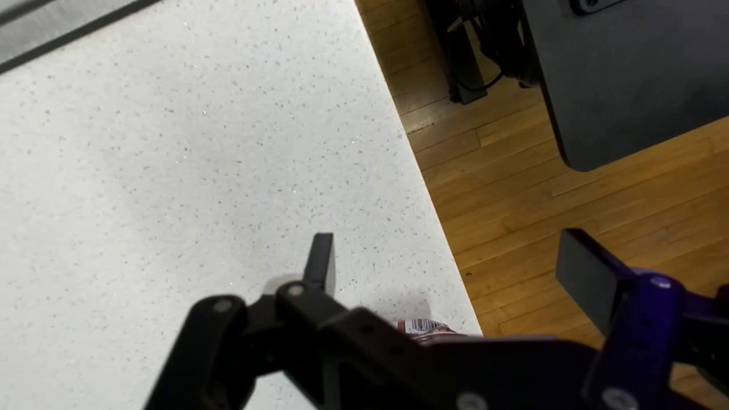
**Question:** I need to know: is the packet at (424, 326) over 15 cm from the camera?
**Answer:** Yes

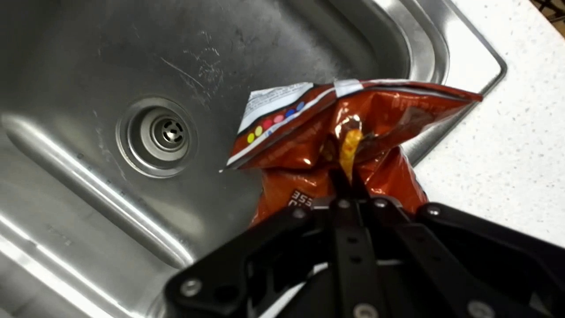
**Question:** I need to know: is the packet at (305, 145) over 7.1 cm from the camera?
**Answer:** Yes

